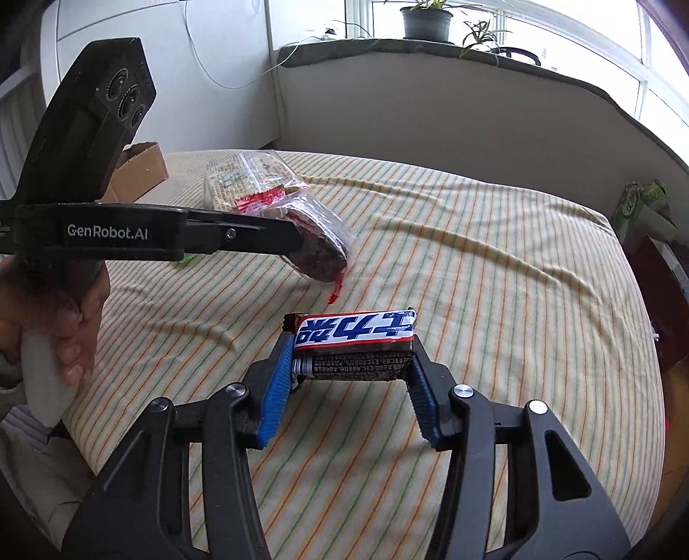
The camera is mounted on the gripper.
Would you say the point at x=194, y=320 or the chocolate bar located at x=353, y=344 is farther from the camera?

The point at x=194, y=320

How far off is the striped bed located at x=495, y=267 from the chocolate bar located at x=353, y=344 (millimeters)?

Roughly 137 mm

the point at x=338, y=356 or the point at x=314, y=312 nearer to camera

The point at x=338, y=356

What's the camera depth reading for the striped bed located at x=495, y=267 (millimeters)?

Roughly 176 mm

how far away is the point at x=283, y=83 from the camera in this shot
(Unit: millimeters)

Roughly 652 mm

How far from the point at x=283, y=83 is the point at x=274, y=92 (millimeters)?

Roughly 48 mm

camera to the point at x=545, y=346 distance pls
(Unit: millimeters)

Roughly 127 mm

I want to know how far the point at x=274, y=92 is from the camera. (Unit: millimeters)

Roughly 683 mm

